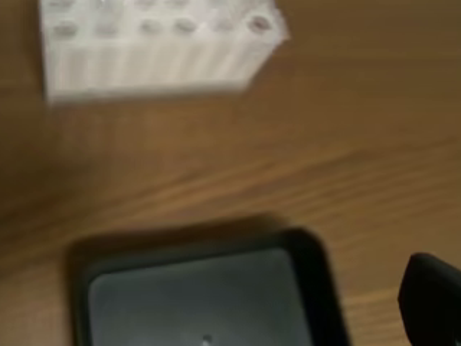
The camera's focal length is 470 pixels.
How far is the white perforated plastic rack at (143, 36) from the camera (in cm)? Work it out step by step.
True size ≈ 18.3 cm
Opposite edges: (42, 31), (281, 16)
Size in pixels = √((281 - 42)² + (31 - 16)²) = 239 px
Distance = focal length × true size / size in pixels = 470 × 18.3 / 239 = 36.0 cm
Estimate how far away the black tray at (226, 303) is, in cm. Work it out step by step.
True size ≈ 19.4 cm
Opposite edges: (74, 297), (336, 297)
Size in pixels = 336 - 74 = 262 px
Distance = focal length × true size / size in pixels = 470 × 19.4 / 262 = 34.8 cm
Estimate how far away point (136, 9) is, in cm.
34.3
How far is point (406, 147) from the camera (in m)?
0.453
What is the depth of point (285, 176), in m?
0.413
